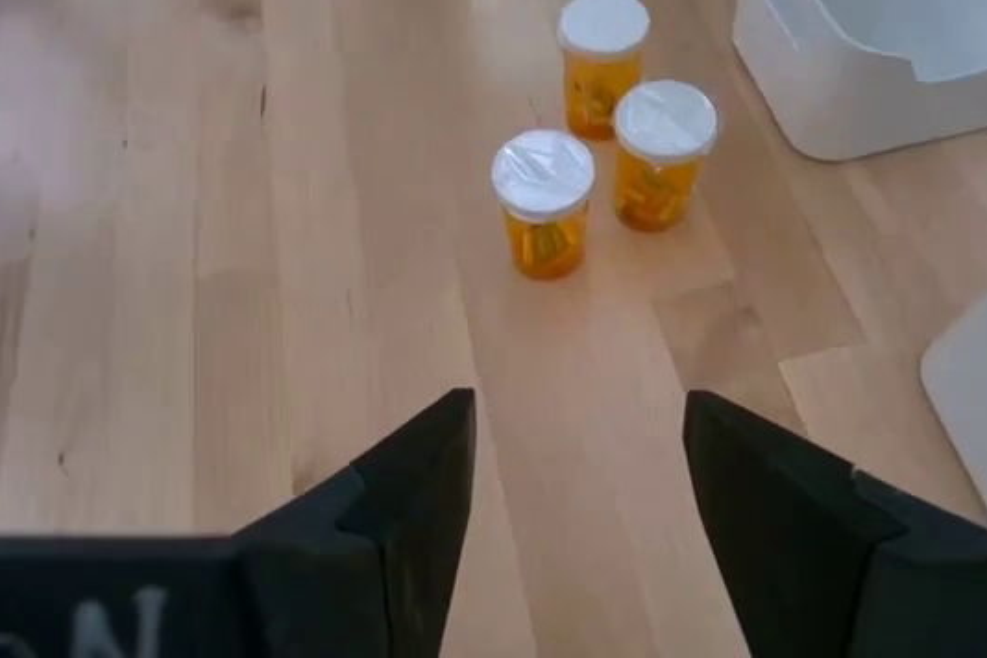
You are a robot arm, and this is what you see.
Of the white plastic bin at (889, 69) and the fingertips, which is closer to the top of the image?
the white plastic bin at (889, 69)
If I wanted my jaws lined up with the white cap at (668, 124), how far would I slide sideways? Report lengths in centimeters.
right 5.0 cm
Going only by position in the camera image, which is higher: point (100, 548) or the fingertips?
the fingertips
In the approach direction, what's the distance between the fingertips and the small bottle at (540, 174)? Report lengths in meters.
0.168 m
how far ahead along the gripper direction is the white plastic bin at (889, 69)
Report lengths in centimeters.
19.7 cm
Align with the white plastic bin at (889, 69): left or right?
right
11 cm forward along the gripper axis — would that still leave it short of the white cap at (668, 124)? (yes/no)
yes
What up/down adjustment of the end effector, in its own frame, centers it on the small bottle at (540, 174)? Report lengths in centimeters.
up 2.6 cm
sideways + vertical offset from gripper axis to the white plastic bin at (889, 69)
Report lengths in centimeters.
right 15.2 cm / up 7.0 cm
